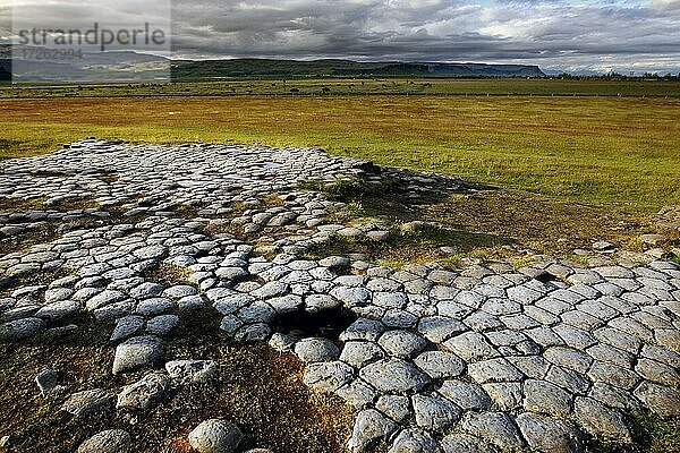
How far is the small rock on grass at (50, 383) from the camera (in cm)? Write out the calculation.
Edges: (43, 369), (57, 394)
Real span ≈ 22.3 cm
Span in the image = √((57 - 43)² + (394 - 369)²) = 29 px
Focal length ≈ 480 px
Depth = focal length · real span / span in the image = 480 · 22.3 / 29 = 369.1 cm
